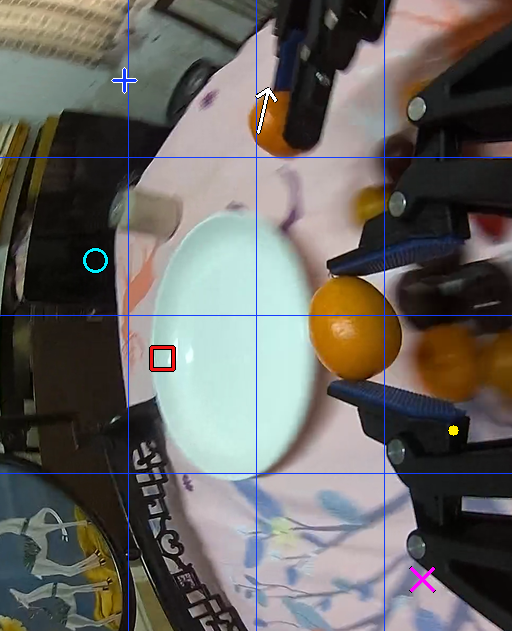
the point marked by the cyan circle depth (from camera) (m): 1.08
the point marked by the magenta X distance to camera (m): 0.15
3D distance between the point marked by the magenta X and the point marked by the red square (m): 0.37
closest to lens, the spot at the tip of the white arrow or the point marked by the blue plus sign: spot at the tip of the white arrow
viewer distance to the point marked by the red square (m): 0.40
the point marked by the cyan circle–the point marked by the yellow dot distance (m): 1.22
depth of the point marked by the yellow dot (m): 0.06
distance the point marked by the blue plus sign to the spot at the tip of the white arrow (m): 1.38
